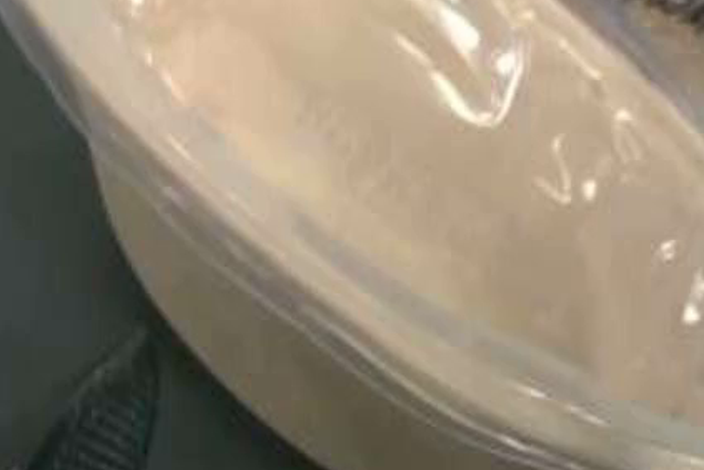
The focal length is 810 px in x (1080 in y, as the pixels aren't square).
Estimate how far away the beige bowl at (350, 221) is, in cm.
20.9
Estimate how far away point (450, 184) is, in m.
0.216
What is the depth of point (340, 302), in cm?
12.7
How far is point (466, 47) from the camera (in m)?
0.228
